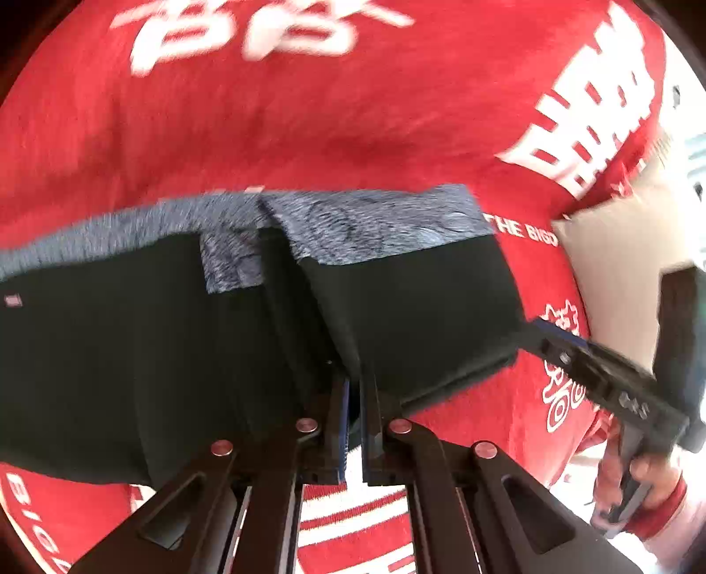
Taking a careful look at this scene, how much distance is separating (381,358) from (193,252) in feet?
0.474

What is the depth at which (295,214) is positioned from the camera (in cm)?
17.6

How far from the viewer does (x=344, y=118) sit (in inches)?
6.86

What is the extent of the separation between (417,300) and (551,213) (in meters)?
0.408

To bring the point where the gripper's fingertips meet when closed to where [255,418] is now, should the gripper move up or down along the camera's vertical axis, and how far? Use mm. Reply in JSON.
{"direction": "down", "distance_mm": 35}

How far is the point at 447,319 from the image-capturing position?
0.185 metres

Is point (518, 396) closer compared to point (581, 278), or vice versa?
point (518, 396)

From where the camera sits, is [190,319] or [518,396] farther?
[518,396]

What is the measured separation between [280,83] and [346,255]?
129mm

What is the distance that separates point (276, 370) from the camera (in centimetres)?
15.6

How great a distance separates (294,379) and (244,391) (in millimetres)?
32

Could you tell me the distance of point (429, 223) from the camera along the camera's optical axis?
204mm

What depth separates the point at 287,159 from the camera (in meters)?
0.205

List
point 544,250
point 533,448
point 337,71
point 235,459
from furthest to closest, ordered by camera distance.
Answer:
point 544,250, point 533,448, point 337,71, point 235,459

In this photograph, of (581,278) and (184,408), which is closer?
(184,408)

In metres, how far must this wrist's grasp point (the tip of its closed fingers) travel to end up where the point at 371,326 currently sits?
0.044

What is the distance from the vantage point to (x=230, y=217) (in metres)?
0.171

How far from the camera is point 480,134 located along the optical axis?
209 millimetres

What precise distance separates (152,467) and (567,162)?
1.777 feet

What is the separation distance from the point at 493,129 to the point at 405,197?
0.124m

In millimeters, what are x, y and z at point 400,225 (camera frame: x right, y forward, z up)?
(35, 195, 56)

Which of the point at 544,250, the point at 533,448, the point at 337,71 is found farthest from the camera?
the point at 544,250

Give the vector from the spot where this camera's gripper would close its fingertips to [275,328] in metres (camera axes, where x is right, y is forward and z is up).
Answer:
(-0.049, 0.033, 0.018)

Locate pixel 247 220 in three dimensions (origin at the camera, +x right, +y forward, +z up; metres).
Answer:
(-0.075, 0.175, 0.057)

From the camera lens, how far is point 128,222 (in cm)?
14.1

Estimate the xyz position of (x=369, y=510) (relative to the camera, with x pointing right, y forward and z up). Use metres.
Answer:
(0.011, 0.155, -0.152)

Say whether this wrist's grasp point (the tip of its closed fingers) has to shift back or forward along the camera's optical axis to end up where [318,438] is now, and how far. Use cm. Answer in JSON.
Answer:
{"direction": "back", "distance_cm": 5.3}
